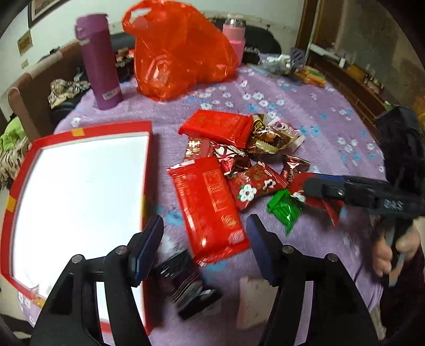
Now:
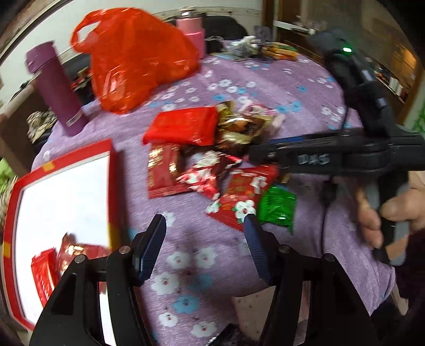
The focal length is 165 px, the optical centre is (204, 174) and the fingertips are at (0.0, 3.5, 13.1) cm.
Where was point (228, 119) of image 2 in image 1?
[260, 130]
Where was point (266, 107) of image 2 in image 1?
[291, 126]
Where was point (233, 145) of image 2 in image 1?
[261, 152]
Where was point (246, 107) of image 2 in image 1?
[274, 122]
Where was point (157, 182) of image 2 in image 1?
[192, 170]
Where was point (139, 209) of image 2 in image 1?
[169, 190]
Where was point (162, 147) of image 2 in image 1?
[199, 141]
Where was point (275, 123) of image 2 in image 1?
[297, 142]
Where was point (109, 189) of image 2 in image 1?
[146, 166]
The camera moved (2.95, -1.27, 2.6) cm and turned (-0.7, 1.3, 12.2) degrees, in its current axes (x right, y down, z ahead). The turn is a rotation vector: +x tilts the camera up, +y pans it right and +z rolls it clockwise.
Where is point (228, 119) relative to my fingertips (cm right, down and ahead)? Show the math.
In image 1: (260, 130)
Lens distortion: too large to triangulate
Estimated depth ~ 18.6 cm
Right of the camera ~ 2.8 cm
Down from the camera ~ -6.5 cm
Offset = (right, down, depth) - fingertips = (2.8, -6.5, 18.6) - (0.0, 3.5, 13.1) = (2.8, -10.0, 5.5) cm
Between the fingers? no
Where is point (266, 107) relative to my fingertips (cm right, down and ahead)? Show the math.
In image 1: (291, 126)
Lens distortion: too large to triangulate
Estimated depth ~ 21.9 cm
Right of the camera ~ 9.2 cm
Down from the camera ~ -10.0 cm
Offset = (right, down, depth) - fingertips = (9.2, -10.0, 21.9) - (0.0, 3.5, 13.1) = (9.2, -13.5, 8.8) cm
Between the fingers? no
